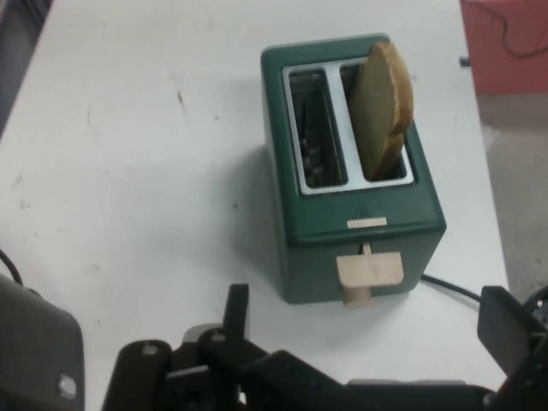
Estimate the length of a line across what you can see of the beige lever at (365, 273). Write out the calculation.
True size ≈ 5.0 cm
Edges: (339, 281), (402, 264)
Size in the image = sqrt((402 - 339)^2 + (281 - 264)^2) = 65 px
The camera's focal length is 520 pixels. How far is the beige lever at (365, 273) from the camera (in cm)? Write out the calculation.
Distance from the camera = focal length * true size / size in the image = 520 * 5.0 / 65 = 40.0 cm
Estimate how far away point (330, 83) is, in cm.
47.9
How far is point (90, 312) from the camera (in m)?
0.540
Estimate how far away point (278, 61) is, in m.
0.497
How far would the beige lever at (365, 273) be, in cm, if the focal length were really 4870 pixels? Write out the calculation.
Distance from the camera = focal length * true size / size in the image = 4870 * 5.0 / 65 = 374.6 cm
